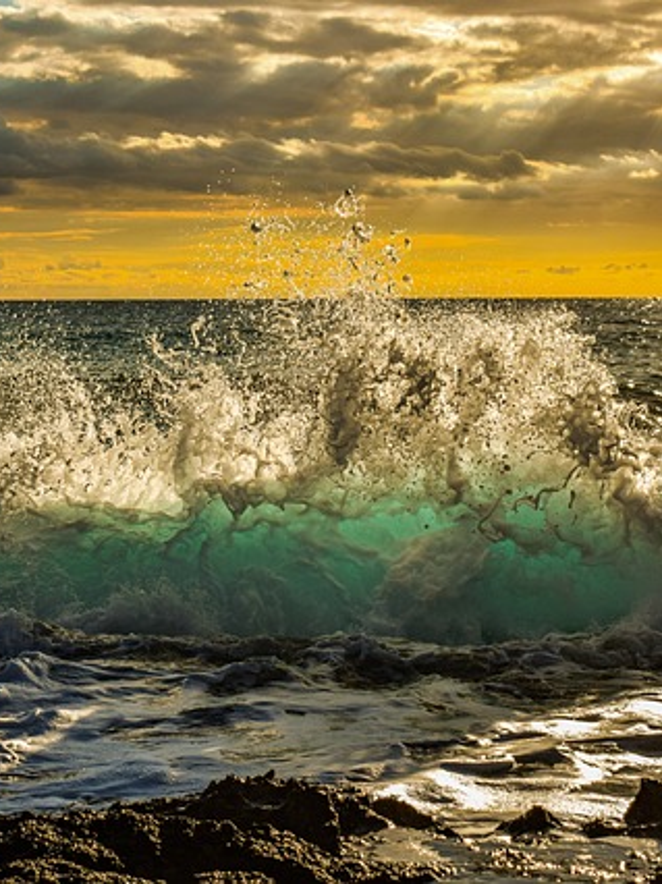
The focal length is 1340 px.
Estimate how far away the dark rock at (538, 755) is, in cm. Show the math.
Endpoints: (512, 760), (570, 751)
Real size ≈ 29.9 cm
Size in pixels = sqrt((570 - 512)^2 + (760 - 751)^2) = 59 px
Depth = focal length * real size / size in pixels = 1340 * 29.9 / 59 = 679.1 cm
